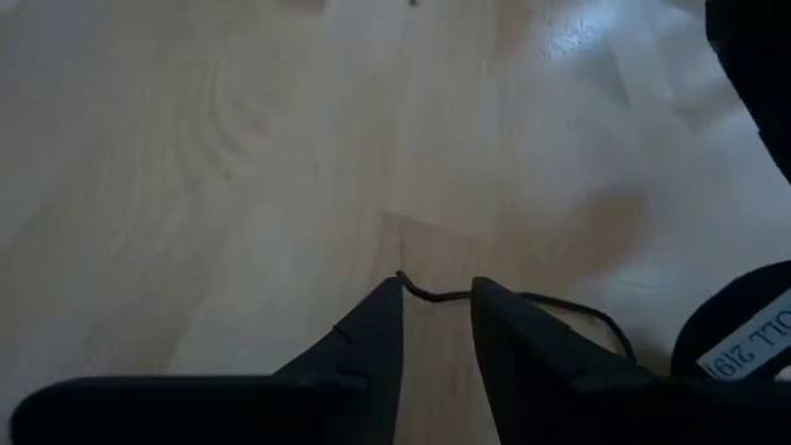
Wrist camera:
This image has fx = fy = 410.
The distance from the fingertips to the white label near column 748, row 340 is 8.2 centimeters.
